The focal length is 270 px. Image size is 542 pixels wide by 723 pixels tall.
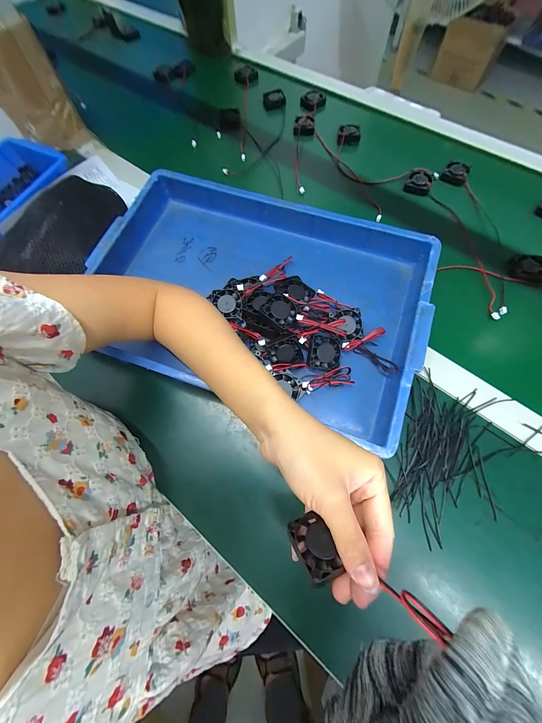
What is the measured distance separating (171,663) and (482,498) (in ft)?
1.09

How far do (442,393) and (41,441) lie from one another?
392 millimetres

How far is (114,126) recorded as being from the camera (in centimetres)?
76.1

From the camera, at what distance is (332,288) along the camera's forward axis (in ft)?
1.26

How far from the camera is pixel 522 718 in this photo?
0.10 meters

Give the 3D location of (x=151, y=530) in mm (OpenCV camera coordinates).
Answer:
(-112, 159, 252)

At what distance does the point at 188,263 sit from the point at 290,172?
26.9 centimetres

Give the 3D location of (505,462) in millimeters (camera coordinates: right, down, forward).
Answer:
(257, 110, 294)

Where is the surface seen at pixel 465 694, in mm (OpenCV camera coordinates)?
(75, 128, 103)

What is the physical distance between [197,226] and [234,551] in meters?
0.44

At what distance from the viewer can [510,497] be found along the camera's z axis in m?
0.28

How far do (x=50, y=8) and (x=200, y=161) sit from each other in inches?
30.83

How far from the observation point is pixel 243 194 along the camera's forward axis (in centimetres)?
38.7

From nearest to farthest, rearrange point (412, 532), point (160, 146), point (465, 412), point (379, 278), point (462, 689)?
point (462, 689)
point (412, 532)
point (465, 412)
point (379, 278)
point (160, 146)

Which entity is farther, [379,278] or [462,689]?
[379,278]

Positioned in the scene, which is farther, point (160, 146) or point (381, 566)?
point (160, 146)

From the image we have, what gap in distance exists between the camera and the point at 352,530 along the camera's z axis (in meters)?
0.16

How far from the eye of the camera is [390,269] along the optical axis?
382mm

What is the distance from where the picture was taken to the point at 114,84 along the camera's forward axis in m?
0.66

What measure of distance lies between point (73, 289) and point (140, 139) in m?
0.78

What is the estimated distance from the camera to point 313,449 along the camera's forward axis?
0.18m

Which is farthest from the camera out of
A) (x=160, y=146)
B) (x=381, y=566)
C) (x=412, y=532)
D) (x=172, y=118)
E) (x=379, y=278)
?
(x=160, y=146)

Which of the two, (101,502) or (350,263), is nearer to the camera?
(101,502)
